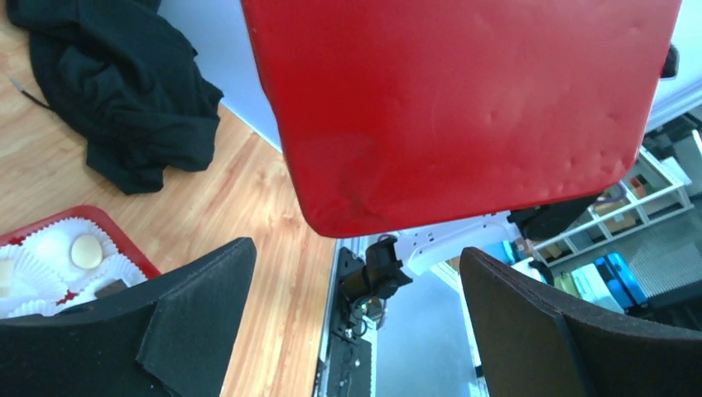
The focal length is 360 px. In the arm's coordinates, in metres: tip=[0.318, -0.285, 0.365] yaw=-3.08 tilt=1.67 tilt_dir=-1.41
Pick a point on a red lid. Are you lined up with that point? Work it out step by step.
Red lid: pixel (461, 107)
Where the gripper would land, going straight down: below the image
Offset right in the image ≈ 0.004 m
Offset up in the image ≈ 0.045 m
Image right, in the arm's axes = (cos(yaw), sin(yaw)) = (cos(-3.08), sin(-3.08)) = (-0.998, -0.062)
Image up, in the arm's axes = (-sin(yaw), cos(yaw)) = (0.062, -0.998)
Move = offset right * image right + offset up * image up = 0.004 * (-0.998, -0.062) + 0.045 * (0.062, -0.998) = (-0.001, -0.045) m
New position = tip + move = (0.318, -0.285) + (-0.001, -0.045) = (0.317, -0.330) m
Length of the move = sqrt((-0.001)^2 + (-0.045)^2) = 0.045 m
Lined up (within 0.02 m)? 0.045 >= 0.02, so no
